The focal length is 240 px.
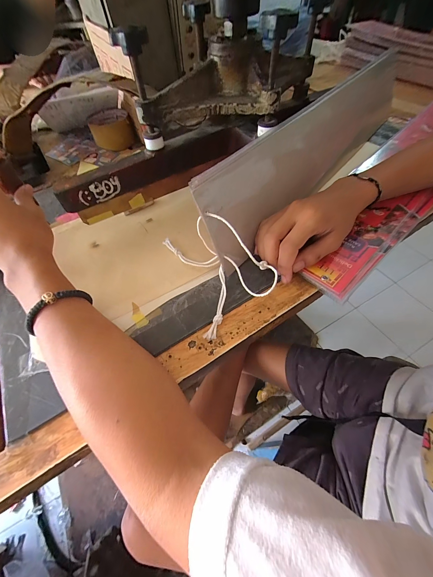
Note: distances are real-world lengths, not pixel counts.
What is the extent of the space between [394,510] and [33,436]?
0.43 meters

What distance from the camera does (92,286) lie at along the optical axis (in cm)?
28.5

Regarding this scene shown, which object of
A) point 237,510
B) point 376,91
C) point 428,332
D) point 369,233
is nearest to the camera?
point 237,510

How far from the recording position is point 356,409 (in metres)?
0.42

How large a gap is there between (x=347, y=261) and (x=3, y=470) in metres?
0.38

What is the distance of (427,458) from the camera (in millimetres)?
270

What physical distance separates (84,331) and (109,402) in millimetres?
64

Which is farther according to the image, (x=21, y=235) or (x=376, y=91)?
(x=376, y=91)

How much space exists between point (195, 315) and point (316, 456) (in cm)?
35.5

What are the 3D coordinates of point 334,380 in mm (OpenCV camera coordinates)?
(218, 171, 440)

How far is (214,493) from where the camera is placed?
0.13 metres

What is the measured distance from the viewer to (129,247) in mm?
324

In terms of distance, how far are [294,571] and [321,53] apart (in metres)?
1.25

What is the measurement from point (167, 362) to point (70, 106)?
50.0 centimetres

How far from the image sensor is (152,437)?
153mm

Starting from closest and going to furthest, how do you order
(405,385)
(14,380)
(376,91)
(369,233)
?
(14,380) < (369,233) < (405,385) < (376,91)

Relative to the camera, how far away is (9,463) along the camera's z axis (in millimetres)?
196

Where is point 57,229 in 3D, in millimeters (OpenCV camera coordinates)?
(-237, -87, 354)

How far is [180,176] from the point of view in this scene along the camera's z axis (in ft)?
1.07

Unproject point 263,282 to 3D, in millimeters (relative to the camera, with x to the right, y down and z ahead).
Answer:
(55, -7, 282)

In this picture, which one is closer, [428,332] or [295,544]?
[295,544]

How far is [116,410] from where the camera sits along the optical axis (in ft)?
0.53
